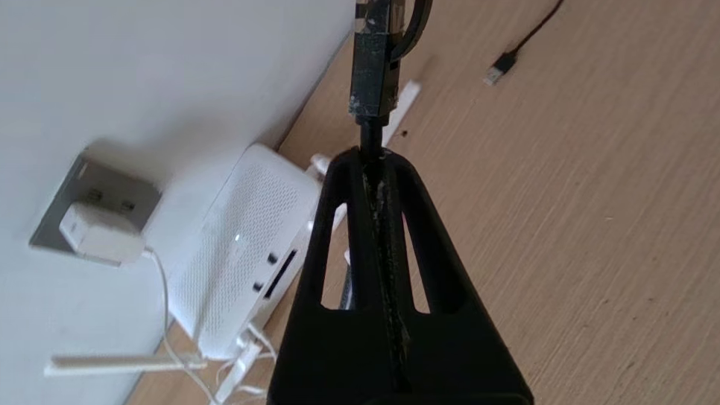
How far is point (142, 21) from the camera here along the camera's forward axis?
14.72 inches

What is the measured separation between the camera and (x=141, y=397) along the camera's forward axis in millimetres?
531

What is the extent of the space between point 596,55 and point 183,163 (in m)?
0.368

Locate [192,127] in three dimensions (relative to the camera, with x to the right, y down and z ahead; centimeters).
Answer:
(-15.8, -7.0, 44.5)

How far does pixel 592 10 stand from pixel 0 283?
53.5 cm

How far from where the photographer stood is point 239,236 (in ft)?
1.533

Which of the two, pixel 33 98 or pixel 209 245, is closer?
pixel 33 98

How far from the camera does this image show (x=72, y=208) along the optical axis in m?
0.385

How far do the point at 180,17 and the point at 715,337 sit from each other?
44.2cm

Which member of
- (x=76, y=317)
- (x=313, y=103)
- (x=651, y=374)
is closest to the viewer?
(x=651, y=374)

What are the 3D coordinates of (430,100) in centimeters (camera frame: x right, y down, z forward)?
(6.4, -9.4, 45.0)

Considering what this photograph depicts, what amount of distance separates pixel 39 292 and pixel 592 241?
45.1 centimetres

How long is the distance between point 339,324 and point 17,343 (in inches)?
18.24

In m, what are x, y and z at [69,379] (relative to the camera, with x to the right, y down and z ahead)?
(-0.291, 0.178, 0.471)

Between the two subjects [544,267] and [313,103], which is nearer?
[544,267]

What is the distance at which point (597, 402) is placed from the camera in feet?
1.068

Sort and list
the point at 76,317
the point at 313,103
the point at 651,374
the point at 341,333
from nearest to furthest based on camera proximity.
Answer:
the point at 341,333 < the point at 651,374 < the point at 76,317 < the point at 313,103

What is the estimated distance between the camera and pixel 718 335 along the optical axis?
304mm

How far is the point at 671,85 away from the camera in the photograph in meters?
0.355

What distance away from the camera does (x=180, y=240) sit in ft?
1.608

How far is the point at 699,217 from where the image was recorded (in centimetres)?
32.5

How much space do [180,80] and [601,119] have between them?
345mm
